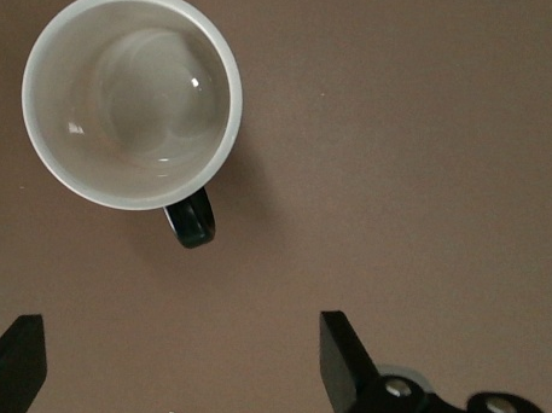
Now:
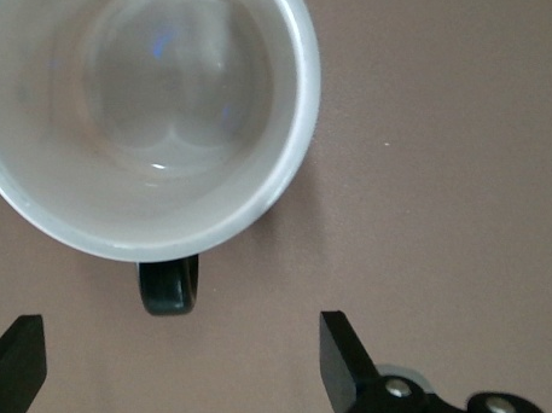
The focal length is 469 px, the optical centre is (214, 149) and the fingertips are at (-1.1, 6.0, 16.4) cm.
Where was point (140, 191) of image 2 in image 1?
[158, 181]
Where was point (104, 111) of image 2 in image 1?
[118, 131]
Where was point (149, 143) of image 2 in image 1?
[155, 145]
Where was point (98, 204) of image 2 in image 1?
[131, 186]
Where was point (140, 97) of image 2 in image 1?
[140, 115]
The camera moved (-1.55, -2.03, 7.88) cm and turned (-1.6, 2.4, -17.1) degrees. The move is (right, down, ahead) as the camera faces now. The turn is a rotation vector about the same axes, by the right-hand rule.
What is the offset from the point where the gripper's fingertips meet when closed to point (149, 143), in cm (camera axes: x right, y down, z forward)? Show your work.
In image 1: (155, 145)
Lens distortion: small
With the camera's turn undone = (155, 145) rotated by (1.6, -2.4, 17.1) degrees = (141, 112)
Disparity in y = 112 - 143 = -31 px
Pixels from centre = 112 - 149 = -37 px
Depth = (focal length · move down - pixels from centre · move ahead) / disparity = (469 · (-2.03) - (-37) · 7.88) / (-31) = (-952.07 - (-291.56)) / (-31) = -660.51 / (-31) = 21.3 cm
Right of the camera = (x - centre x) · depth / focal length = (149 - 214) · 21.3 / 469 = -3.0 cm
Down from the camera = (y - centre y) · depth / focal length = (143 - 149) · 21.3 / 469 = -0.3 cm
From the fingertips = (right, down, depth) - fingertips = (-3.0, -0.3, 21.3) - (-1.1, 6.0, 16.4) = (-1.9, -6.3, 4.9) cm
Is that point where the fingertips would close? no
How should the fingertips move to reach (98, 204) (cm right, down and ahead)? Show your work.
In image 1: (131, 186)
Lens distortion: small
With the camera's turn undone = (131, 186) rotated by (1.6, -2.4, 17.1) degrees = (106, 144)
Disparity in y = 144 - 204 = -60 px
Pixels from centre = 144 - 149 = -5 px
Depth = (focal length · move down - pixels from centre · move ahead) / disparity = (469 · (-2.03) - (-5) · 7.88) / (-60) = (-952.07 - (-39.4)) / (-60) = -912.67 / (-60) = 15.2 cm
Right of the camera = (x - centre x) · depth / focal length = (98 - 214) · 15.2 / 469 = -3.8 cm
Down from the camera = (y - centre y) · depth / focal length = (204 - 149) · 15.2 / 469 = 1.8 cm
From the fingertips = (right, down, depth) - fingertips = (-3.8, 1.8, 15.2) - (-1.1, 6.0, 16.4) = (-2.7, -4.2, -1.2) cm
Is that point where the fingertips would close? no
